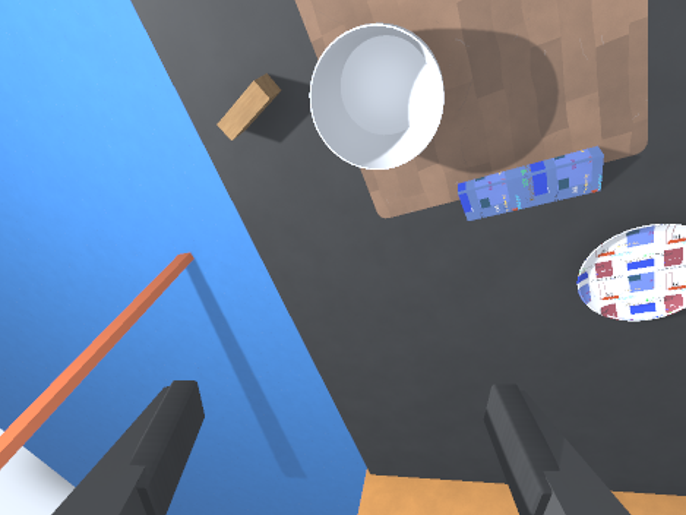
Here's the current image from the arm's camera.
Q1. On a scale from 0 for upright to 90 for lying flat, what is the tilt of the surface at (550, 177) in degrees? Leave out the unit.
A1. 65

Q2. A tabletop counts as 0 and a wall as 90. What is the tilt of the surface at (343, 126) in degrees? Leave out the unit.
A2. 71

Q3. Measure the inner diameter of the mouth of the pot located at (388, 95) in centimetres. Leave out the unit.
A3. 12

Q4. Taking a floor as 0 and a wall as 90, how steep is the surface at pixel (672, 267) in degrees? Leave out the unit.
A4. 0

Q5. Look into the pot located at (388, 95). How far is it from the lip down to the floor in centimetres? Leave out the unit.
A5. 6

